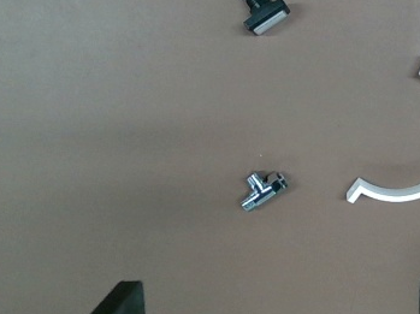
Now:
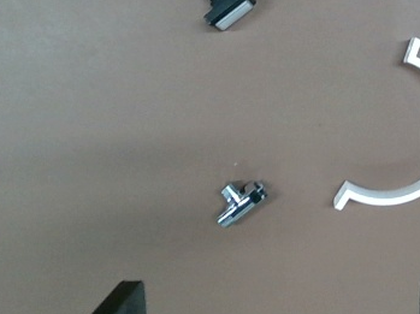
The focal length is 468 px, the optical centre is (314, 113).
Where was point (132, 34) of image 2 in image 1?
[177, 32]
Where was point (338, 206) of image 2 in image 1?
[351, 199]
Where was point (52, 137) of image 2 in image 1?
[99, 120]
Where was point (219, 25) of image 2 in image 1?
[256, 30]
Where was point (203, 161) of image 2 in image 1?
[232, 151]
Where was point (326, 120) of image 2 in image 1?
[345, 122]
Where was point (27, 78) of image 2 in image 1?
[80, 65]
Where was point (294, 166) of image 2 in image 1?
[313, 161]
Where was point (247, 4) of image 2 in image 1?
[283, 13]
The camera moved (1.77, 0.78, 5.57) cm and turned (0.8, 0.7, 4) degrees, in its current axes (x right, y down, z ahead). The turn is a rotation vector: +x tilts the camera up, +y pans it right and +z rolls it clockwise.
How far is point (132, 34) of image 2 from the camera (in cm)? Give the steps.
Match in image 1: (177, 32)
Lens distortion: small
With the camera's turn undone = (177, 32) rotated by (-0.8, -0.7, -4) degrees = (166, 48)
Shift in x = 166 − 132 = 34 px
Pixels from centre = 166 − 314 = -148 px
Depth = (focal length × move right − pixels from centre × move ahead) / shift = (468 × 1.77 − (-148) × 5.57) / 34 = (828.36 − (-824.36)) / 34 = 1652.72 / 34 = 48.6 cm
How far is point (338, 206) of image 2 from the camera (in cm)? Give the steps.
Match in image 1: (351, 199)
Lens distortion: small
With the camera's turn undone = (351, 199) rotated by (-0.8, -0.7, -4) degrees = (351, 203)
Shift in x = 351 − 338 = 13 px
Pixels from centre = 351 − 314 = 37 px
Depth = (focal length × move right − pixels from centre × move ahead) / shift = (468 × 1.77 − 37 × 5.57) / 13 = (828.36 − 206.09) / 13 = 622.27 / 13 = 47.9 cm
